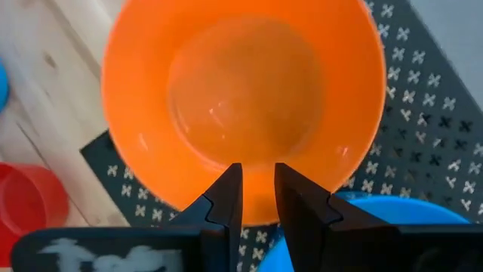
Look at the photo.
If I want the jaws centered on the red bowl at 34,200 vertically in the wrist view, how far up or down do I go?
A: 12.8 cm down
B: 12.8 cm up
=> A
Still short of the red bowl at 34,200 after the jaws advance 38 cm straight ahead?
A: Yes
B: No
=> B
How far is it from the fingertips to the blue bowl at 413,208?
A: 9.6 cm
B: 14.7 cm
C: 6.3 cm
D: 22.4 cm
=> C
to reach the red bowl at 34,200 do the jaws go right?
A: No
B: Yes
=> A
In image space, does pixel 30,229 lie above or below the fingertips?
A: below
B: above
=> A
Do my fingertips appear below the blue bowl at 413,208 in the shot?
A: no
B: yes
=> A
